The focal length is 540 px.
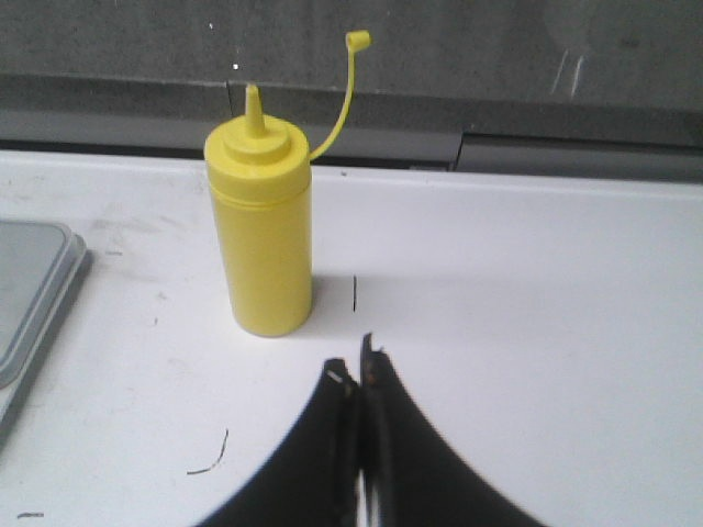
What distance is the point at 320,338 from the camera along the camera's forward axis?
1.368 feet

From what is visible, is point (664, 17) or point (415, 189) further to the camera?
point (664, 17)

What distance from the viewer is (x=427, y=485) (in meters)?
0.068

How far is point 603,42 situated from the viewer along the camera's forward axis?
57.2 centimetres

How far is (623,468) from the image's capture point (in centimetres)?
36.0

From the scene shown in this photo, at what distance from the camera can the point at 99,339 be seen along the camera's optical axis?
1.336 ft

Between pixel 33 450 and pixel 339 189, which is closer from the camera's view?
pixel 33 450

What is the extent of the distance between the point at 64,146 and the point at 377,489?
0.581 metres

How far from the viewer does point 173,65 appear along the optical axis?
0.495 m

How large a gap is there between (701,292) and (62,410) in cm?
51.0

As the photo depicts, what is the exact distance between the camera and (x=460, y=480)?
0.069m

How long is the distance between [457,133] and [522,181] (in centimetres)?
8.5

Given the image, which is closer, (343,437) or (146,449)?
(343,437)

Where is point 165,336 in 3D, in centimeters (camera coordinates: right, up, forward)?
(-13.8, -6.5, 41.2)

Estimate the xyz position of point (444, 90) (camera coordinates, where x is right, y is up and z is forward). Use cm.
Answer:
(8.8, 14.6, 49.4)

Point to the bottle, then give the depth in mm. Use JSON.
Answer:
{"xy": [261, 235], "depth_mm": 324}

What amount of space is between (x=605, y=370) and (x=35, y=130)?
55.9 cm

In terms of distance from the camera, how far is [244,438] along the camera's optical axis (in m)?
0.362
